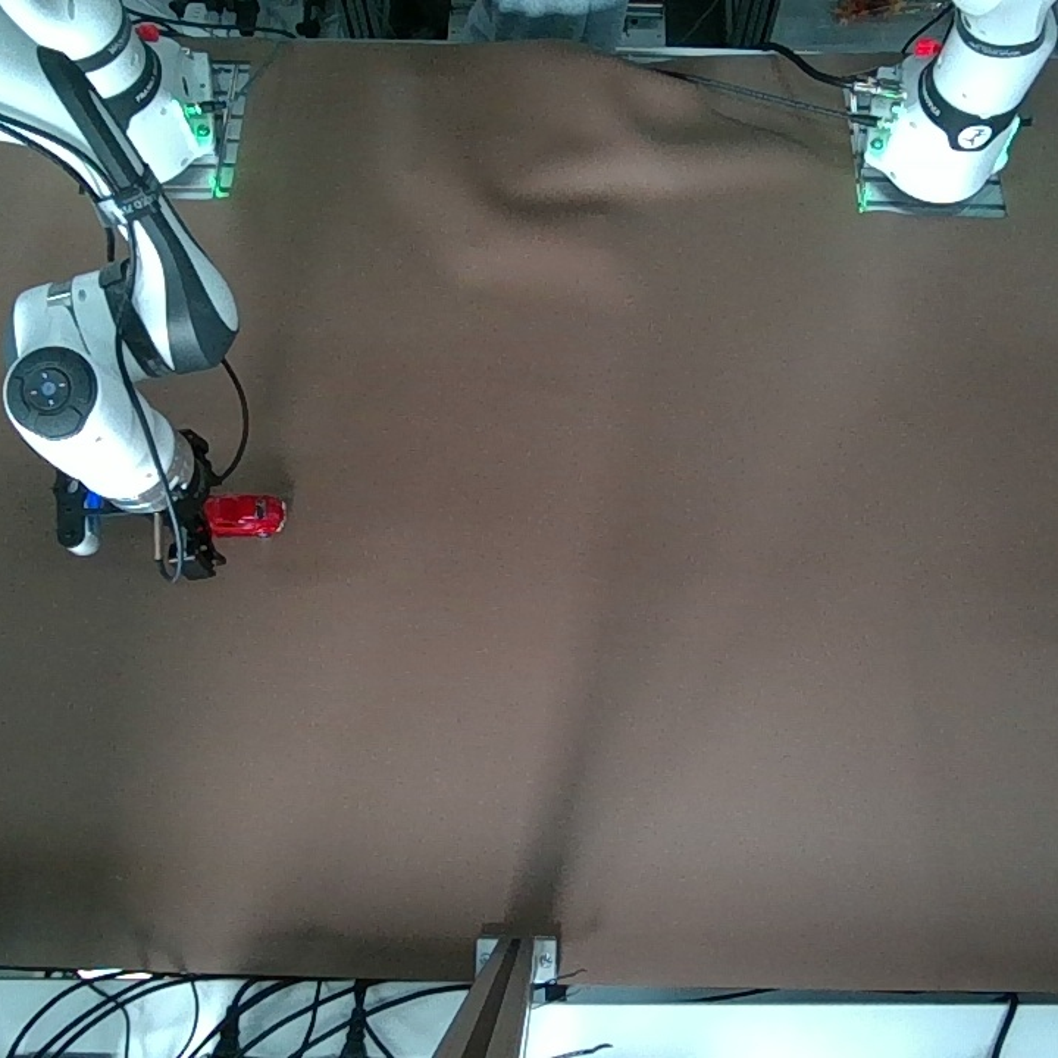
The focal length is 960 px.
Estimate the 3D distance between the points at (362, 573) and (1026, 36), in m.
0.916
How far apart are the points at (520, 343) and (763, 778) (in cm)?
58.3
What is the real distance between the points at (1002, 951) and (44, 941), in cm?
96.5
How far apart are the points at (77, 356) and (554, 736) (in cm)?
59.6
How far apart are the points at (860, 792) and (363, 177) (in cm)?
96.6
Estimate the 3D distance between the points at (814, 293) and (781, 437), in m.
0.206
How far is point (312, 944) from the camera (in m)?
0.963
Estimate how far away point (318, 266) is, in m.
1.216
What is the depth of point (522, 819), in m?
1.001
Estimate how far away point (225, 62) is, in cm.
131.4
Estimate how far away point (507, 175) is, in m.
1.246
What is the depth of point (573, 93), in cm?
127.7
